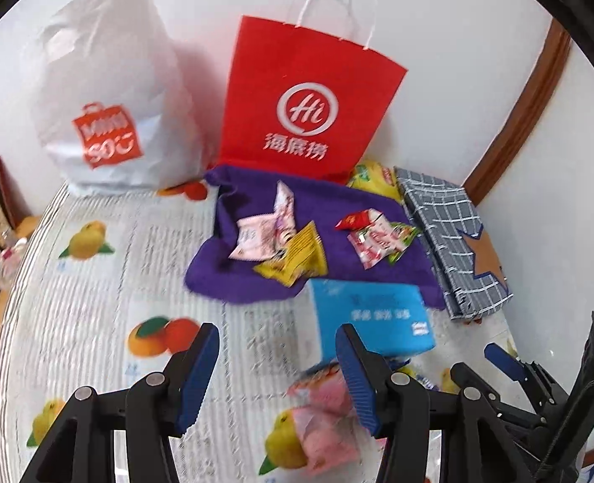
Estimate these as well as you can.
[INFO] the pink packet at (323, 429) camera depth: 19.2 cm
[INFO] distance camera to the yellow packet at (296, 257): 28.1 cm
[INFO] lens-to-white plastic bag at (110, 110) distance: 21.7 cm
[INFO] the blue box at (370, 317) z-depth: 24.7 cm
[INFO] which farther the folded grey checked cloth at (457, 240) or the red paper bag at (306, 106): the folded grey checked cloth
